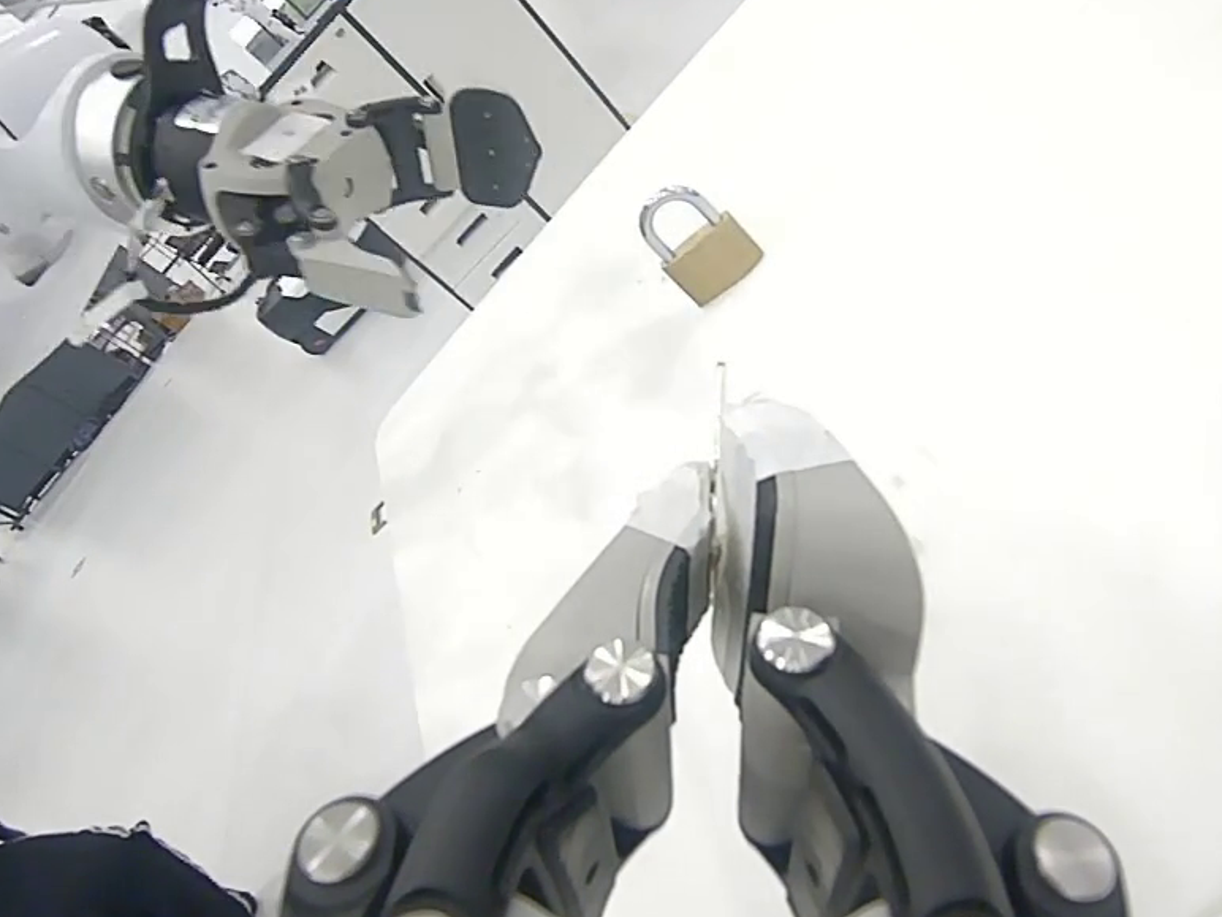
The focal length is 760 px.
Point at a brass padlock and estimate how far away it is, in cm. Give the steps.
Position in the image: (717, 254)
Edge pixels: (665, 266), (726, 212)
Apparent span = sqrt((726 - 665)^2 + (266 - 212)^2) = 81 px
Real span ≈ 4.1 cm
Depth = focal length * real span / apparent span = 760 * 4.1 / 81 = 38.5 cm
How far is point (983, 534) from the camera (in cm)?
22.5
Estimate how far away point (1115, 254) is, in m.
0.25
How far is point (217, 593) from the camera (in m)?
3.22
